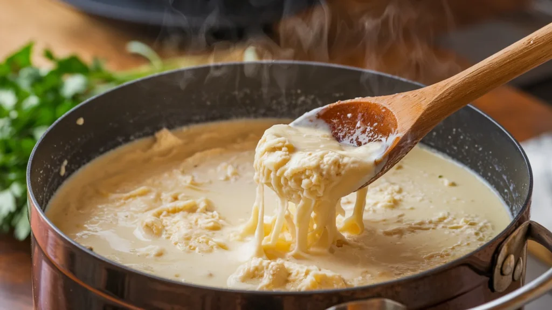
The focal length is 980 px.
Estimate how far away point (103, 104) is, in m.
0.578
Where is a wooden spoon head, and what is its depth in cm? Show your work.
Location: (362, 128)
Edge pixels: (314, 110), (411, 148)
Span in pixels = sqrt((411 - 314)**2 + (148 - 110)**2) = 104 px
Real span ~ 5.5 cm
Distance from the camera = focal length * real span / span in pixels = 980 * 5.5 / 104 = 51.8 cm
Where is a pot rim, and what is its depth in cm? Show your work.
Location: (277, 292)
Edge pixels: (29, 180), (528, 199)
Span in pixels = sqrt((528 - 29)**2 + (199 - 180)**2) = 499 px
Real span ~ 21.6 cm
Distance from the camera = focal length * real span / span in pixels = 980 * 21.6 / 499 = 42.4 cm
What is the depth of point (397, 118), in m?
0.501
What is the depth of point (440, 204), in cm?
56.3
